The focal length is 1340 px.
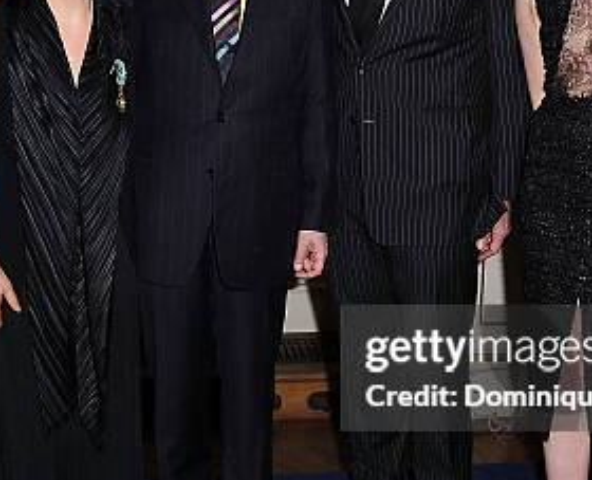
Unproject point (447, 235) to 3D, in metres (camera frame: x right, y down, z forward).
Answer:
(0.33, -0.01, 2.96)

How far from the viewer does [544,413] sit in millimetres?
3032

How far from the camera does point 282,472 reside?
3.99 meters

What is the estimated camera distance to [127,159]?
2.73 meters

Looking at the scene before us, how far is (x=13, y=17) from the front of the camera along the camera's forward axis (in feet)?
8.50

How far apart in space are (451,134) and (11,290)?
100cm

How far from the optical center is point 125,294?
275 cm

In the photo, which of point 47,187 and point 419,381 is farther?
point 419,381

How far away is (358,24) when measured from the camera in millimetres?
2934

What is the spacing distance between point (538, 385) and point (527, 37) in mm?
1162

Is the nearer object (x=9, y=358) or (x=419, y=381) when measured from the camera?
(x=9, y=358)

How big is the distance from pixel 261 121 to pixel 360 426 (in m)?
0.83

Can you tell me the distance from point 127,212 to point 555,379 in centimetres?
100

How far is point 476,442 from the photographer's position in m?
4.40

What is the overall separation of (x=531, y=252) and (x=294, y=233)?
1.67ft

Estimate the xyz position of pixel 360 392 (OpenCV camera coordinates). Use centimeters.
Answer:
(16, 37, 329)

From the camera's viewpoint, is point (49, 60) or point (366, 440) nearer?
point (49, 60)

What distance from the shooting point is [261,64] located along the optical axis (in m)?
2.78

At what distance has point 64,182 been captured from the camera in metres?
2.62

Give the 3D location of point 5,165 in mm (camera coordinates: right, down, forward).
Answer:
(-569, -145, 2595)

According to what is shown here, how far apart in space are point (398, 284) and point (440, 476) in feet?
1.48
